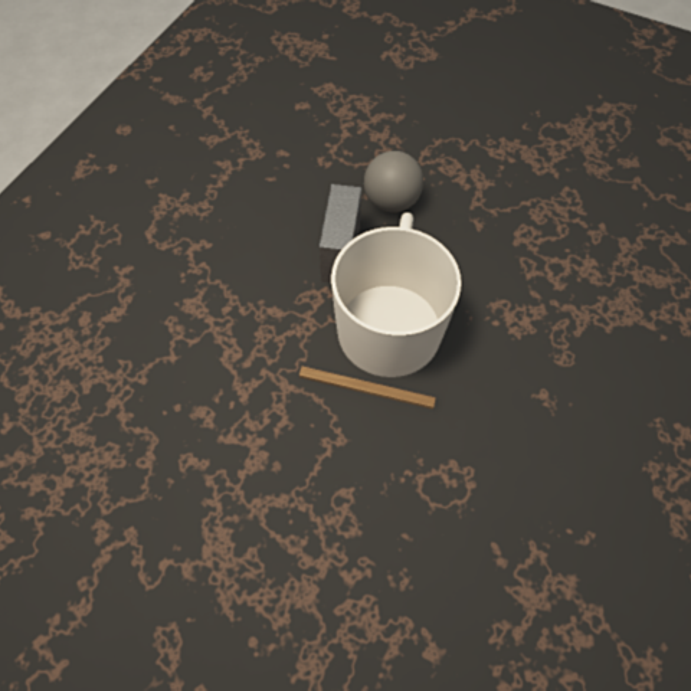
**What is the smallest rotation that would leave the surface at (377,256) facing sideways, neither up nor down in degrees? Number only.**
3

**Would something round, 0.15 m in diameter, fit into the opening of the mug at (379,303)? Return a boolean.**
False

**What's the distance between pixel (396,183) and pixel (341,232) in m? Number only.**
0.08

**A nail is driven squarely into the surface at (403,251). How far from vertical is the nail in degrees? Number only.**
88

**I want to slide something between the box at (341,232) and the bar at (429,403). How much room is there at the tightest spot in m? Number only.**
0.09

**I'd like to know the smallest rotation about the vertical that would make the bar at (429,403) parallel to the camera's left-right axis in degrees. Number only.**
14

